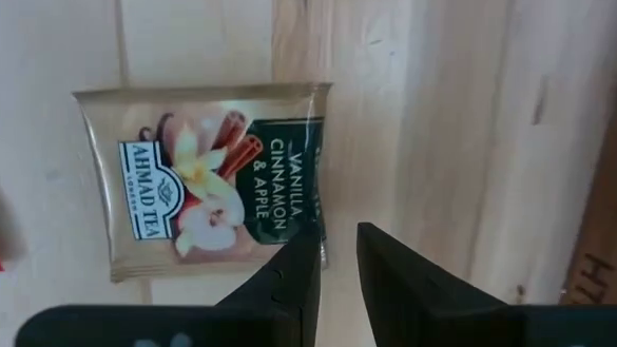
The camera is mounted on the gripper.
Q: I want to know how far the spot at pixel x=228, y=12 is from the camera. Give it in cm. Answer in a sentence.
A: The spot at pixel x=228, y=12 sits about 10.3 cm away.
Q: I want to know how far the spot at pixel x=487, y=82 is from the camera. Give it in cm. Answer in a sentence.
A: The spot at pixel x=487, y=82 sits about 11.6 cm away.
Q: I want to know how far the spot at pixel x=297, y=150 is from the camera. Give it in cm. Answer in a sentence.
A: The spot at pixel x=297, y=150 sits about 11.2 cm away.
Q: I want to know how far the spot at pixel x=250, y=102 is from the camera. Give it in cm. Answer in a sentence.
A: The spot at pixel x=250, y=102 sits about 10.9 cm away.
